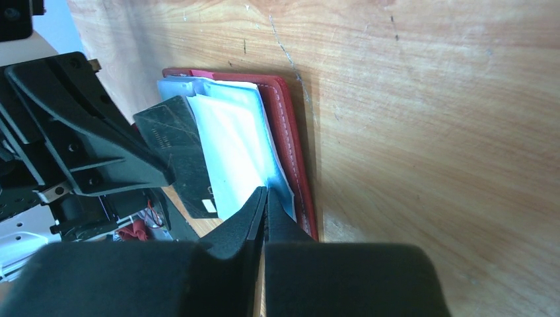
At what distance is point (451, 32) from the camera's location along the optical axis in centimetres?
6.5

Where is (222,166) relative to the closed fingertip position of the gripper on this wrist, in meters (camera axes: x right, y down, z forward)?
(-0.027, -0.014, 0.022)

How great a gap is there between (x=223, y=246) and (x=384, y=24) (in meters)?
0.073

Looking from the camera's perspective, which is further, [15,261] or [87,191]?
[15,261]

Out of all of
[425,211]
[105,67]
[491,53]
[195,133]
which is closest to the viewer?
[491,53]

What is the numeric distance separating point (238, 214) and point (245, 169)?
5.3 centimetres

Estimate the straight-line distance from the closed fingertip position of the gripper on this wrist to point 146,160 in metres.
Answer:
0.096

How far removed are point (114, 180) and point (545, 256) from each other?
0.790 feet

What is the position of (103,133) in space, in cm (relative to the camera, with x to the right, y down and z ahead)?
(-12.0, -1.7, 19.5)

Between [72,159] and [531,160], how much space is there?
0.835ft

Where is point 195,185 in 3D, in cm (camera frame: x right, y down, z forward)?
(-5.7, 2.0, 19.8)

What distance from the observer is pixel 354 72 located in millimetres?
90

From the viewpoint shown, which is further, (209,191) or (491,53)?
(209,191)

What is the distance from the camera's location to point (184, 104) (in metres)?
0.173

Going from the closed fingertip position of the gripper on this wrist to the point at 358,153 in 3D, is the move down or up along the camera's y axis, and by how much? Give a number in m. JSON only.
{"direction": "up", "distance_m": 0.021}

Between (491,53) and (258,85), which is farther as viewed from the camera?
(258,85)

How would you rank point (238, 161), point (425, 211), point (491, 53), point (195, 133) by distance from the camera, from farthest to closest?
point (195, 133) > point (238, 161) > point (425, 211) > point (491, 53)

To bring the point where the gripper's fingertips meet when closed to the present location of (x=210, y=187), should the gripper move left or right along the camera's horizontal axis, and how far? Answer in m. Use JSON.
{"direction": "left", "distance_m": 0.039}

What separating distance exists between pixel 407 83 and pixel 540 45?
0.028 metres

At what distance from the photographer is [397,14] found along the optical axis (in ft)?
0.239

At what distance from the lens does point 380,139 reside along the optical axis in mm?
91

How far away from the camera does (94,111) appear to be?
0.205 metres

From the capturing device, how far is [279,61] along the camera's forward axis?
0.116 meters

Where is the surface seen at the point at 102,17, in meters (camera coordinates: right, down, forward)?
(-0.218, -0.174, 0.350)

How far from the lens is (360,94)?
0.091 metres

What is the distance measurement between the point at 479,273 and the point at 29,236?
0.517 meters

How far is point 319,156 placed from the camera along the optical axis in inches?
4.63
